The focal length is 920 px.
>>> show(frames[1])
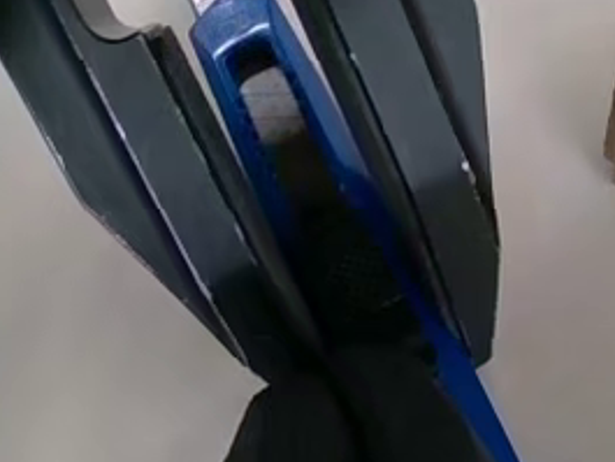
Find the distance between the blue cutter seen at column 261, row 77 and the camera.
12.0 cm
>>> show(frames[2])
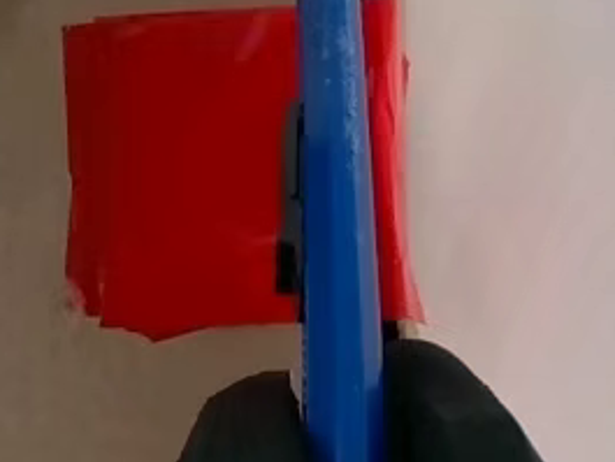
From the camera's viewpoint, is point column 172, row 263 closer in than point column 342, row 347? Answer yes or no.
no
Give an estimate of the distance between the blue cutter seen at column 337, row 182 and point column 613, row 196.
14.2 cm
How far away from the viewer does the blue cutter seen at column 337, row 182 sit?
8.4 cm
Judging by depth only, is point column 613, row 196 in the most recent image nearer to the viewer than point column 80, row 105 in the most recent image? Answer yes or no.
no
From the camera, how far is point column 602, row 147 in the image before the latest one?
13.9 cm
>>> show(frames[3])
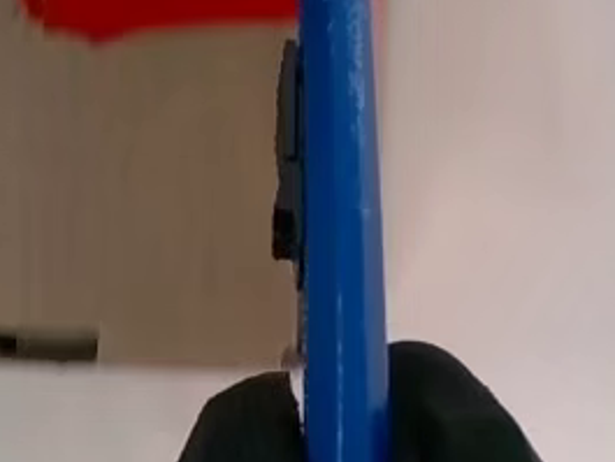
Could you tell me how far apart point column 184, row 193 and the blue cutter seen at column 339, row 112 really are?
4.8 cm
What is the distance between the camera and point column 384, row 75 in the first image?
9.0 cm
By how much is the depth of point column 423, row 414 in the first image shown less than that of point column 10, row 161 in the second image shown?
4.5 cm
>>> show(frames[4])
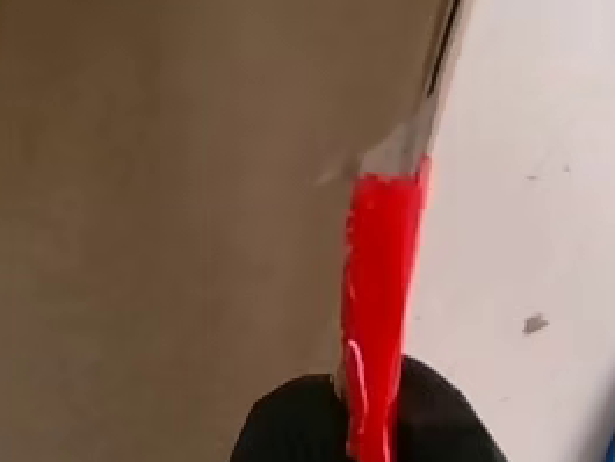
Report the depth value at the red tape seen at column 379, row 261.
7.2 cm
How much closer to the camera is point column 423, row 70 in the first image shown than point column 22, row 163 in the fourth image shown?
13.5 cm
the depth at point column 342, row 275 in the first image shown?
9.9 cm
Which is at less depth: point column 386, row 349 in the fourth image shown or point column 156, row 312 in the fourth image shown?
point column 386, row 349 in the fourth image shown
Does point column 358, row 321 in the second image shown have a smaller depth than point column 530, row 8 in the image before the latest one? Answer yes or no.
yes
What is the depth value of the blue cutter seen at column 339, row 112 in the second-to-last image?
7.9 cm
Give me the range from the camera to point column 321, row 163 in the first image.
11.4 cm
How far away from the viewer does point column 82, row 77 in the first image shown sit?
8.5 cm
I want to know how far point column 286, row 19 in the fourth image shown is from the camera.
22.5 cm
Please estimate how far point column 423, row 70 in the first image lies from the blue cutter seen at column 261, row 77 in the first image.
3.6 cm
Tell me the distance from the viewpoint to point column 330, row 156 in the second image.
8.6 cm
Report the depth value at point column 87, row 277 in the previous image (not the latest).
12.5 cm
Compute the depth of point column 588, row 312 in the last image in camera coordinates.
23.1 cm
